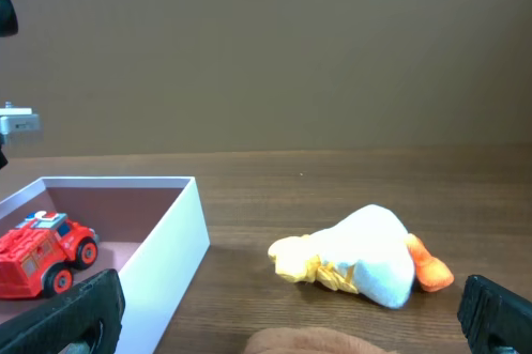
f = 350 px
In which direction and by how much should the end effector translate sideways to align with the red toy fire truck at pixel x=49, y=245? Answer: left 24.2 centimetres
the depth at the red toy fire truck at pixel x=49, y=245? Answer: 33.4 centimetres
